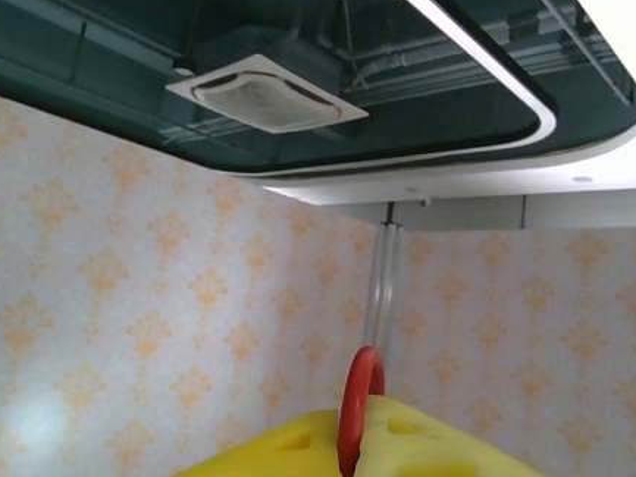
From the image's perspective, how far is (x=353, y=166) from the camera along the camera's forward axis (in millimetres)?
4075

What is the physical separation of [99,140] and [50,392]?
0.273 metres

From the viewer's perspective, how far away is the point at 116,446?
2.205 ft

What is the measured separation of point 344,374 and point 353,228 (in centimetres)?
24.1

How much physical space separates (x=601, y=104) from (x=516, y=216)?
1448 millimetres

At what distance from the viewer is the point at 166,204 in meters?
0.712

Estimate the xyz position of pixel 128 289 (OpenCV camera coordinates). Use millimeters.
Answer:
(-217, 59, 679)

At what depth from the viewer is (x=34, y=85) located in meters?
3.420

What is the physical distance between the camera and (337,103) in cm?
348.1

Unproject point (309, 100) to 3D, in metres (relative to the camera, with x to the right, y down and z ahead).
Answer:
(-0.051, -0.834, 3.471)

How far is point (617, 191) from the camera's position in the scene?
394.7 cm

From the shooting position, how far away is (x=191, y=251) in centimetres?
73.9

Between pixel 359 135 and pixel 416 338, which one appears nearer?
pixel 416 338

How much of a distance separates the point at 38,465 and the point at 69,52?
3.404 meters

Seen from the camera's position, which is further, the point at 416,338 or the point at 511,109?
the point at 511,109

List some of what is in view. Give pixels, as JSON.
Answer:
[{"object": "red cable", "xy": [360, 380]}]

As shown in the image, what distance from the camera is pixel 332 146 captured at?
424.4cm

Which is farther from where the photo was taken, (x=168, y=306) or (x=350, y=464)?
(x=168, y=306)
